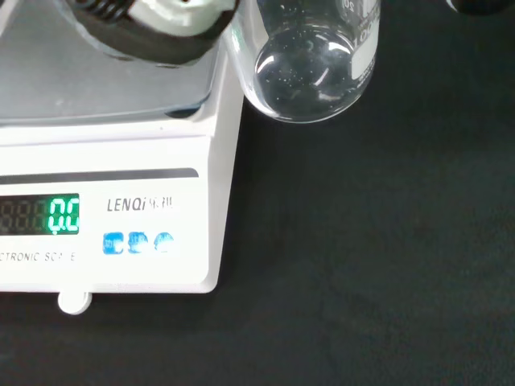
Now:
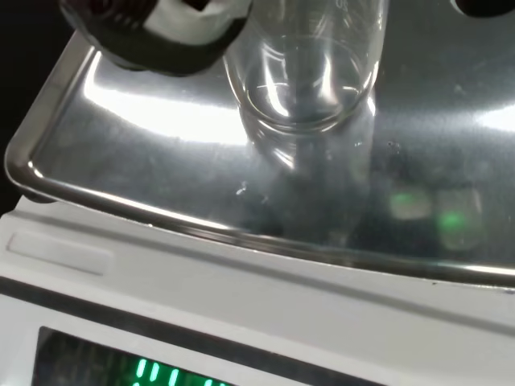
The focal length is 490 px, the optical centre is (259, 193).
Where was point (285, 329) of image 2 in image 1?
[93, 161]
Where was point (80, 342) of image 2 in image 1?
out of view
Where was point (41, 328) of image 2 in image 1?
out of view
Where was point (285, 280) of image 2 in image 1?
[93, 142]
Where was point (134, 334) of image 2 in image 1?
[19, 184]
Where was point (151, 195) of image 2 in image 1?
[18, 114]
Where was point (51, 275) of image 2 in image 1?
out of view
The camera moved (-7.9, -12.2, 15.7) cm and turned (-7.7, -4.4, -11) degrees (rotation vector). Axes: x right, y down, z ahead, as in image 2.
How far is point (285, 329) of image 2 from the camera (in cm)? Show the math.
In image 1: (93, 161)
Lens distortion: small
With the camera's turn undone = (93, 161) rotated by (7.7, 4.4, 11) degrees = (146, 68)
Parallax in y = 68 - 329 = -261 px
Pixels from centre = 68 - 193 = -125 px
Depth = (focal length * move down - pixels from centre * move ahead) / parallax = (490 * (-12.2) - (-125) * 15.7) / (-261) = (-5978 - (-1962.5)) / (-261) = -4015.5 / (-261) = 15.4 cm
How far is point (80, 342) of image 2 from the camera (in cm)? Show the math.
In image 1: out of view, so can't triangulate
Estimated depth ~ 16.7 cm
